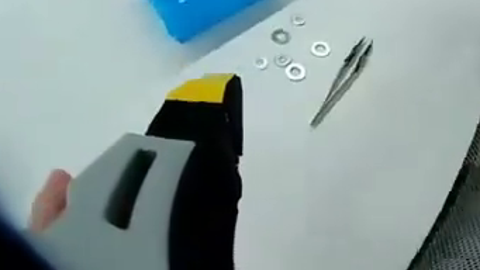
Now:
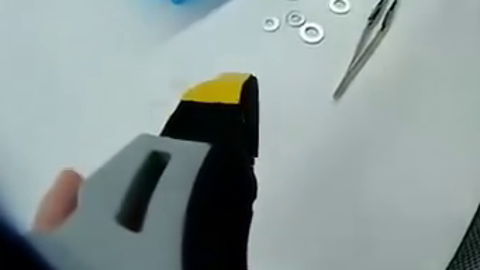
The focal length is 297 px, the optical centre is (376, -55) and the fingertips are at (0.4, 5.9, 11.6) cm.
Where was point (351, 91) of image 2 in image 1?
[327, 122]
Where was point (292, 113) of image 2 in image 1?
[275, 139]
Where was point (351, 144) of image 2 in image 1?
[326, 166]
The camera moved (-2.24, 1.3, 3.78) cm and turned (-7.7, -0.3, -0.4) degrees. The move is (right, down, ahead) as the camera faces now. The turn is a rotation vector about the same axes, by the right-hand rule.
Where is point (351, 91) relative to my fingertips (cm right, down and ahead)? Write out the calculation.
In image 1: (327, 122)
Lens distortion: too large to triangulate
Estimated depth ≈ 19.1 cm
Right of the camera ≈ -1.8 cm
Down from the camera ≈ 10.3 cm
From the fingertips = (right, down, depth) - fingertips = (-1.8, 10.3, 19.1) - (0.4, 5.9, 11.6) = (-2.2, 4.4, 7.5) cm
Between the fingers? no
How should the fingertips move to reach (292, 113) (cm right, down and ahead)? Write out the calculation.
In image 1: (275, 139)
Lens distortion: too large to triangulate
Estimated depth ≈ 16.7 cm
Right of the camera ≈ -5.6 cm
Down from the camera ≈ 11.0 cm
From the fingertips = (right, down, depth) - fingertips = (-5.6, 11.0, 16.7) - (0.4, 5.9, 11.6) = (-6.0, 5.1, 5.1) cm
Between the fingers? no
